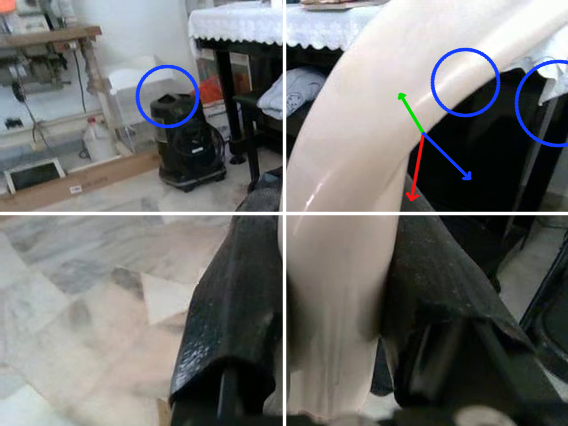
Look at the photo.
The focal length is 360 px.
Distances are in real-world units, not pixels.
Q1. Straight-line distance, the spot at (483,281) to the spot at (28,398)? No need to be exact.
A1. 113 cm

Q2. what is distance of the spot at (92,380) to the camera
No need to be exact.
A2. 88 cm

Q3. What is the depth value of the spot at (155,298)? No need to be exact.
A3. 108 cm

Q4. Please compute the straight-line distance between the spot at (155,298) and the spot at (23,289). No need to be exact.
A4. 47 cm

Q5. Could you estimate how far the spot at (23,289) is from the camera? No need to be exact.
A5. 117 cm

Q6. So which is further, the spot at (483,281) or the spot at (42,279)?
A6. the spot at (42,279)

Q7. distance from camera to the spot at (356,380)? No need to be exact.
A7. 8 cm

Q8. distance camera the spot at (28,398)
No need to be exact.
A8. 86 cm

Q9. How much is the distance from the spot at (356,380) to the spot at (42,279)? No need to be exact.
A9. 140 cm

